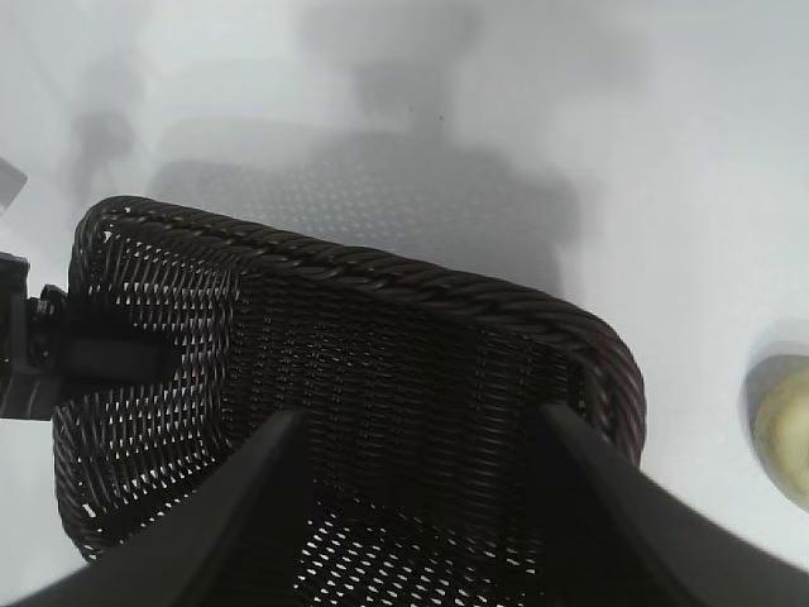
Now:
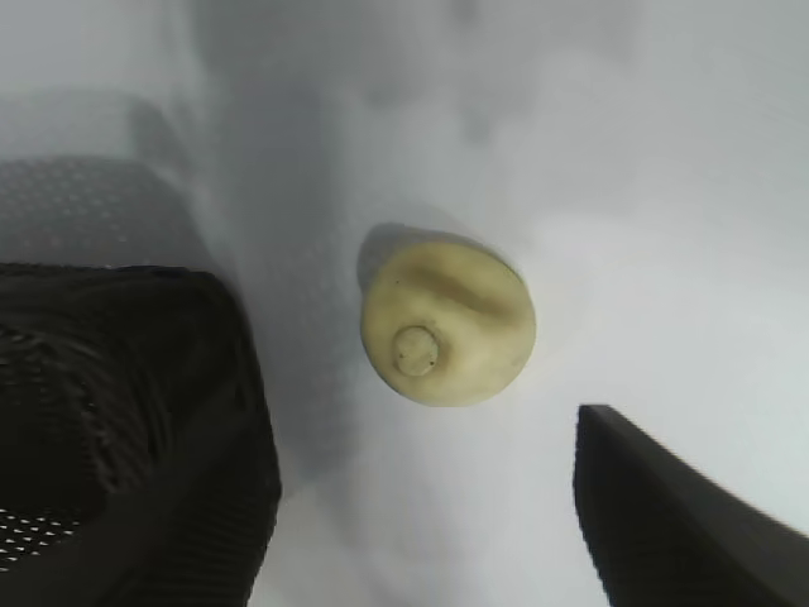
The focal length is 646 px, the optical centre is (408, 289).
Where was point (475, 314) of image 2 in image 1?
out of view
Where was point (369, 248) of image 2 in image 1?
[764, 353]
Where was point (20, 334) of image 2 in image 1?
[578, 329]
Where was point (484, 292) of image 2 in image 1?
out of view
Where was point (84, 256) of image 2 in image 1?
hidden
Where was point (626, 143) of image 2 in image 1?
out of view
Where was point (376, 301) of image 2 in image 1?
[792, 399]
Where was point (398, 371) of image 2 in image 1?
out of view
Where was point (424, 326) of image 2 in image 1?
out of view
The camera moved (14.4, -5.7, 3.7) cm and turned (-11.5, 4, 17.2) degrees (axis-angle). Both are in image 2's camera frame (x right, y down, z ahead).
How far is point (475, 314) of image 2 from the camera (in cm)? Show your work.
In image 1: out of view, so can't triangulate
Depth ≈ 21.9 cm
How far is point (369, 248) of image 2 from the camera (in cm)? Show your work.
In image 1: (764, 353)
Lens distortion: small
With the camera's turn undone = (764, 353) rotated by (11.5, -4, -17.2) degrees = (697, 125)
Disparity in x = 697 − 369 = 328 px
Pixels from centre = 697 − 408 = 289 px
Depth = (focal length × move right − pixels from centre × move ahead) ÷ disparity = (646 × 14.4 − 289 × 3.7) ÷ 328 = (9302.4 − 1069.3) ÷ 328 = 8233.1 ÷ 328 = 25.1 cm
